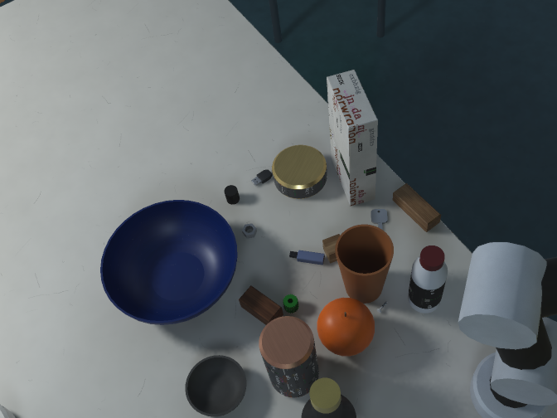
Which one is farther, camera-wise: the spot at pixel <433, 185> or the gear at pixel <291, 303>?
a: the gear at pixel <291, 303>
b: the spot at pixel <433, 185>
b

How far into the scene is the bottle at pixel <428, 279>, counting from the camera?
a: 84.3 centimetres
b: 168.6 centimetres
a

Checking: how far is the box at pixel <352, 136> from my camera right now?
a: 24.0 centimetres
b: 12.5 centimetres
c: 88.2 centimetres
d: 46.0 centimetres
c

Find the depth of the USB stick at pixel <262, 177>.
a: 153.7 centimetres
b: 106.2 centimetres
b

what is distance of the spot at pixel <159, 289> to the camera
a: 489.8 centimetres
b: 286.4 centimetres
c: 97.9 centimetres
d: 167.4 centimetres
c

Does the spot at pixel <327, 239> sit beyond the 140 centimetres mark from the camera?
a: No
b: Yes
a

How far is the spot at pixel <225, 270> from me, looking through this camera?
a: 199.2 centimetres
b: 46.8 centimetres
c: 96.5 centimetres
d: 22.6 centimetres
c

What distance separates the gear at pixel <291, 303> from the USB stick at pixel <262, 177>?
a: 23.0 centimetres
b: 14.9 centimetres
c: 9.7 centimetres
a

